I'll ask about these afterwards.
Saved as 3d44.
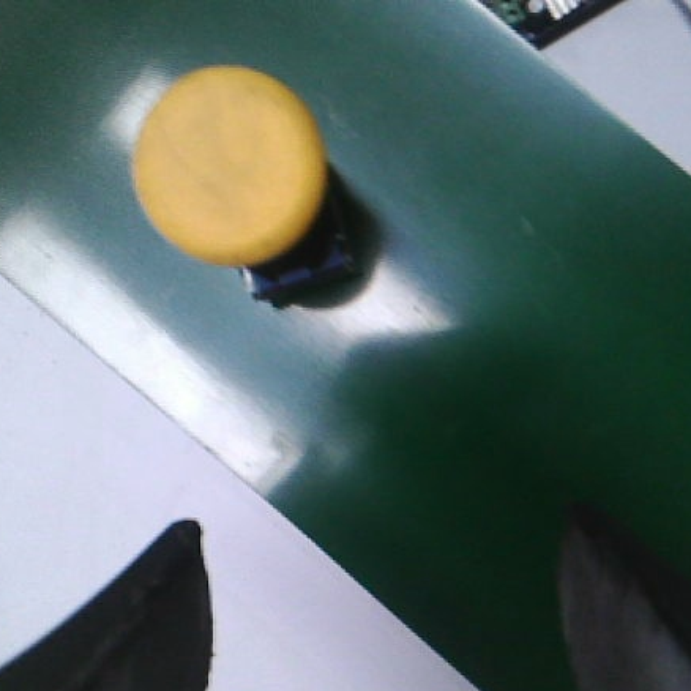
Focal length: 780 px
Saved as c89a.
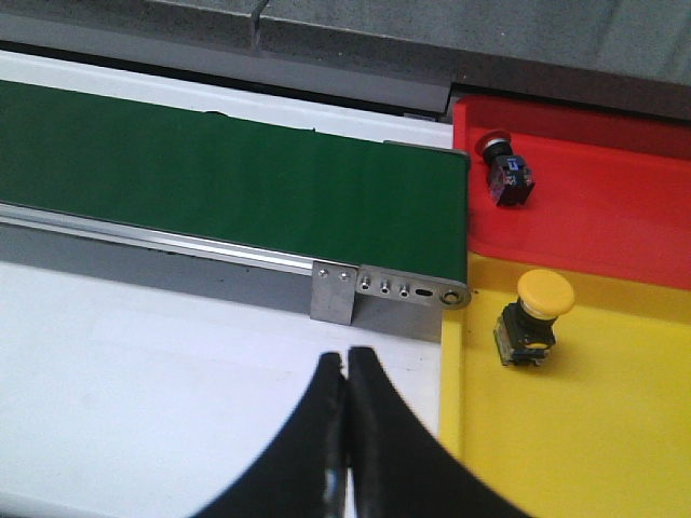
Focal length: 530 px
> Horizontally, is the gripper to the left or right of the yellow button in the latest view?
left
